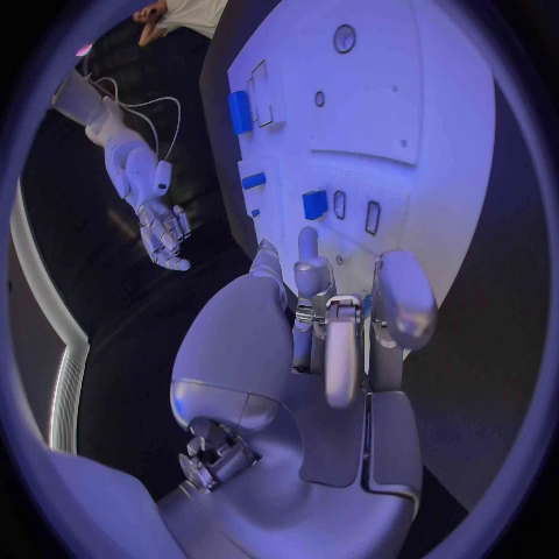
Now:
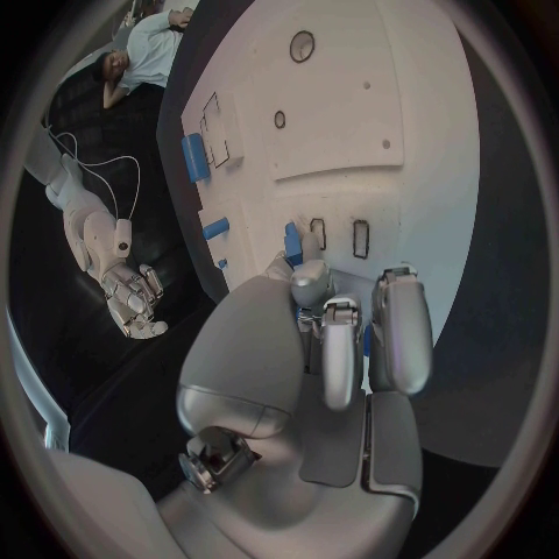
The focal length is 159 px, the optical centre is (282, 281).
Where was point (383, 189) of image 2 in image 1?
[398, 180]
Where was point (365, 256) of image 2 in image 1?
[374, 233]
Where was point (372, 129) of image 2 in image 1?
[394, 128]
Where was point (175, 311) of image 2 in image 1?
[202, 250]
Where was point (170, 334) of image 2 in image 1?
[195, 272]
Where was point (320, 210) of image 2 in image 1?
[344, 185]
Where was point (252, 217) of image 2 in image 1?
[286, 177]
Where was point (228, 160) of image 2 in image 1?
[271, 123]
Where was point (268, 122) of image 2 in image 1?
[309, 98]
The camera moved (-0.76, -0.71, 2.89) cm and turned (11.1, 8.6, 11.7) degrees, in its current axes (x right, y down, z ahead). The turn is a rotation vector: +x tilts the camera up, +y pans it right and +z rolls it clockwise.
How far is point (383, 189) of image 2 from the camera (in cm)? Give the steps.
Match in image 1: (398, 180)
Lens distortion: too large to triangulate
Depth ≈ 8.8 cm
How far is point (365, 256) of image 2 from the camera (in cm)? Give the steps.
Match in image 1: (374, 233)
Lens distortion: too large to triangulate
Depth ≈ 11.1 cm
